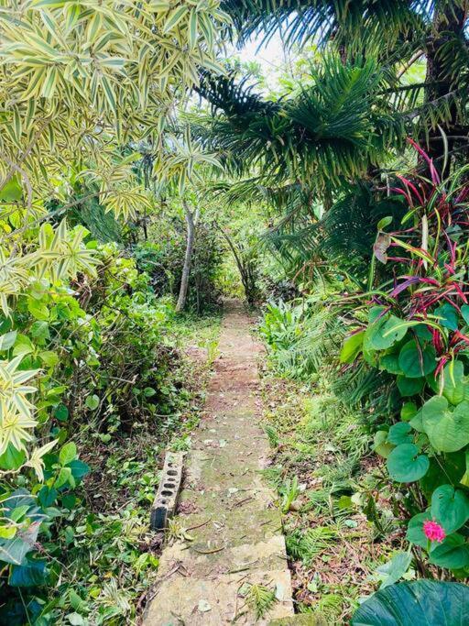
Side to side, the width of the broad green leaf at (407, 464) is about 0.5 ft.
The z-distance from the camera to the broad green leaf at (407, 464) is 6.3 ft.
